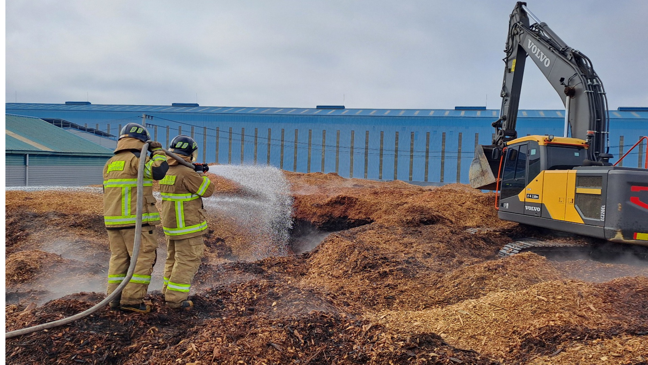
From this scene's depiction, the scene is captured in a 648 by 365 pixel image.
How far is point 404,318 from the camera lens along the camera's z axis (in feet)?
16.5

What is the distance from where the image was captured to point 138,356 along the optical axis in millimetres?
3596

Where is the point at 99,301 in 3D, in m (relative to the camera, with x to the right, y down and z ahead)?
(-2.57, 1.36, 4.69)

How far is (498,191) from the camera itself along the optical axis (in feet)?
33.5

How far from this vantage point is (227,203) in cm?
1323

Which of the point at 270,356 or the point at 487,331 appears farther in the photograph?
the point at 487,331

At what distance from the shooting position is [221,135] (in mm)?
36531

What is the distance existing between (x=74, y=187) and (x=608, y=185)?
56.8 ft

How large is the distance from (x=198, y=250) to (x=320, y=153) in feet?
97.7

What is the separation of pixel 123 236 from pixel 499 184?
30.0 ft

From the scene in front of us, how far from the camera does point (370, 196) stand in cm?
1524

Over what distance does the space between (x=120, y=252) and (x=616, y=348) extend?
16.8ft

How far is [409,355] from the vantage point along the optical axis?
350 centimetres

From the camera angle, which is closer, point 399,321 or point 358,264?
point 399,321

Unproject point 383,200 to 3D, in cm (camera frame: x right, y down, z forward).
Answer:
(211, 62, 1445)

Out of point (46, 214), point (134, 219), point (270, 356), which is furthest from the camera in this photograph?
point (46, 214)

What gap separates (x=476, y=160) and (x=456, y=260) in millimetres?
4548

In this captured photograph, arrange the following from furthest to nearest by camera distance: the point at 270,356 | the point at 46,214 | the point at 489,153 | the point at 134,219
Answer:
the point at 489,153
the point at 46,214
the point at 134,219
the point at 270,356

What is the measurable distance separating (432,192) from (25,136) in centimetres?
2521

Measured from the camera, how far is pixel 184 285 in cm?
484

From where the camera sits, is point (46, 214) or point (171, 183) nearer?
point (171, 183)

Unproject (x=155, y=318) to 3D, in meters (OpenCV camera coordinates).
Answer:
(-1.82, 1.46, 4.42)

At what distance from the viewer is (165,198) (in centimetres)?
496
